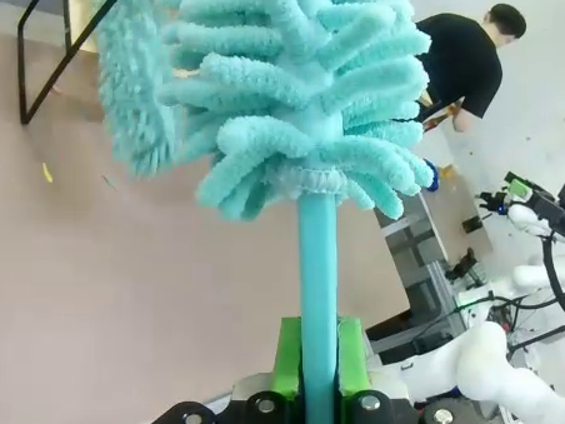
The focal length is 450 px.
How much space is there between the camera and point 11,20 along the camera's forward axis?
65.65 inches

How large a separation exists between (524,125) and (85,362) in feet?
11.843

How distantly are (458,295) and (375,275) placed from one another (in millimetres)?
1128

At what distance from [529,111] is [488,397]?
304.7cm

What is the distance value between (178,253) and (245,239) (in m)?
0.171

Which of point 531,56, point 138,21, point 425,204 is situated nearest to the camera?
point 138,21

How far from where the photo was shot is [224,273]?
0.757 meters

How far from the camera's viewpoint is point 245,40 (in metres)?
0.109

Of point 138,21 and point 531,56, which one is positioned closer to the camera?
point 138,21

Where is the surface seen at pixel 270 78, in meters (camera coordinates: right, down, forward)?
(-0.003, -0.032, 0.107)

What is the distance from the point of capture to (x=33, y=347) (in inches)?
17.94

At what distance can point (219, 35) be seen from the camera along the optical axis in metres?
0.110

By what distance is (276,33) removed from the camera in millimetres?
108

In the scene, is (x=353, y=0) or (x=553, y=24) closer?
(x=353, y=0)

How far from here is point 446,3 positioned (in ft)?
8.160

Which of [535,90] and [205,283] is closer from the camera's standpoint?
[205,283]

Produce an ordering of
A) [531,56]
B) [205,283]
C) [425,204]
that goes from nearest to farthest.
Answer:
[205,283], [425,204], [531,56]

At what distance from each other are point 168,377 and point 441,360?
70.5cm

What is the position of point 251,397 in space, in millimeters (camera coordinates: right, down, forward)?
(-8, 47, 110)

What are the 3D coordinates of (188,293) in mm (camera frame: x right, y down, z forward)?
(-146, 123, 678)

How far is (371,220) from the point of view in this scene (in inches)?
51.09

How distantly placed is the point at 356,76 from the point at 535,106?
12.265ft

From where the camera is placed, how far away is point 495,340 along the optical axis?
3.186ft
